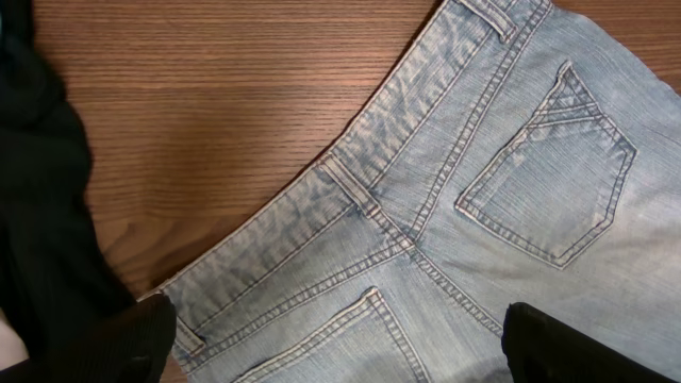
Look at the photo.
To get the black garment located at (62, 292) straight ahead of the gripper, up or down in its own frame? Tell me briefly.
It's down.
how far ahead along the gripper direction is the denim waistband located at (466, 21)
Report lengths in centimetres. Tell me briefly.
About 21.4 centimetres.
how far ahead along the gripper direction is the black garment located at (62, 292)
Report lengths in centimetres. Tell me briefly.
About 9.9 centimetres.
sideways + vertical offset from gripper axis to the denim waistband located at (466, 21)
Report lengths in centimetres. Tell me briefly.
Slide 9.3 centimetres to the right and 7.4 centimetres up.
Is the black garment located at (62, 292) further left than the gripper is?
yes
